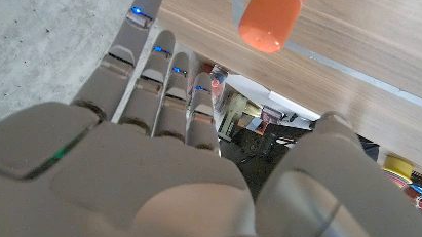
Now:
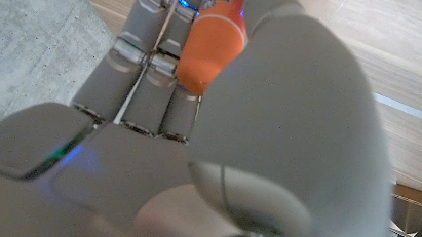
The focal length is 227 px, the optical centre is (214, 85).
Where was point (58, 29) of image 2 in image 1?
[118, 26]
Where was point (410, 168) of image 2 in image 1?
out of view
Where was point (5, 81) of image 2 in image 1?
[77, 72]
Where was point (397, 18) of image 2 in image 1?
out of view
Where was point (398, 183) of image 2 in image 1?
out of view
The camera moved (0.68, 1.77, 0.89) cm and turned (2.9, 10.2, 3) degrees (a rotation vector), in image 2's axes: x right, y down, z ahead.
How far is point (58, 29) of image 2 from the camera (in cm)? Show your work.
Match in image 1: (118, 26)
Lens distortion: small, but non-square pixels can throw off triangulation
Depth ≈ 40.0 cm
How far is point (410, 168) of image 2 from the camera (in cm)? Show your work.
Match in image 1: out of view, so can't triangulate
Depth ≈ 49.7 cm
